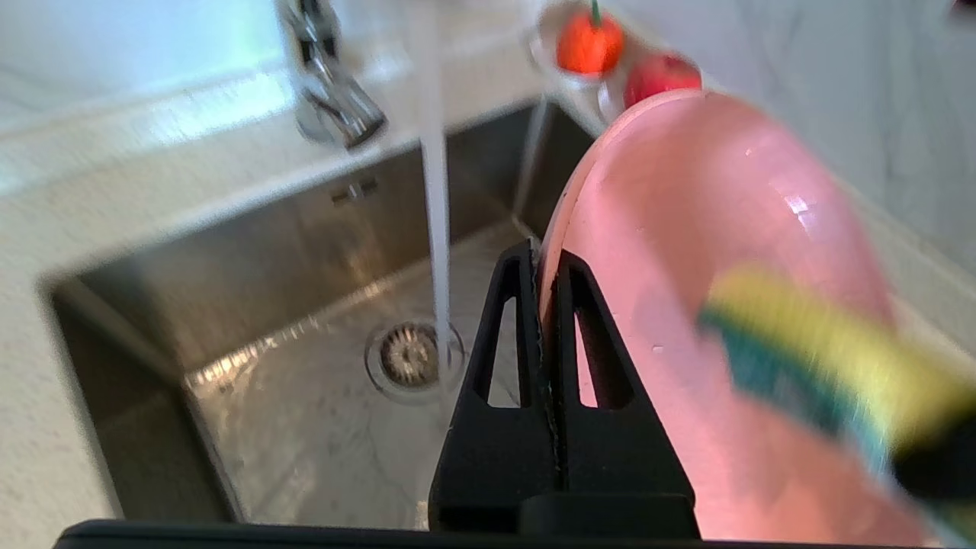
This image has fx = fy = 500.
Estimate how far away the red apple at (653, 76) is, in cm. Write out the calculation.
Physical span ≈ 7.2 cm
Edges: (626, 84), (695, 66)
Span in the image = √((695 − 626)² + (84 − 66)²) = 71 px
Distance from the camera = focal length × physical span ÷ span in the image = 500 × 7.2 ÷ 71 = 50.7 cm
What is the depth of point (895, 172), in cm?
43.6
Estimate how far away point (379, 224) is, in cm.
57.9
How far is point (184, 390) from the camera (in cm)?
57.5
